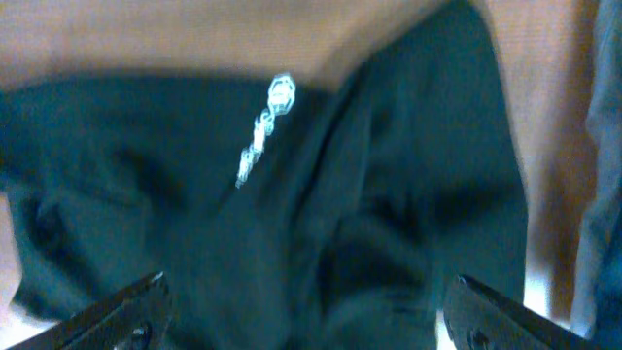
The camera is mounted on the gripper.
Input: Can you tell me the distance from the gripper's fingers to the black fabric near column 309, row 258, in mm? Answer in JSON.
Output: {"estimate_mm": 170}
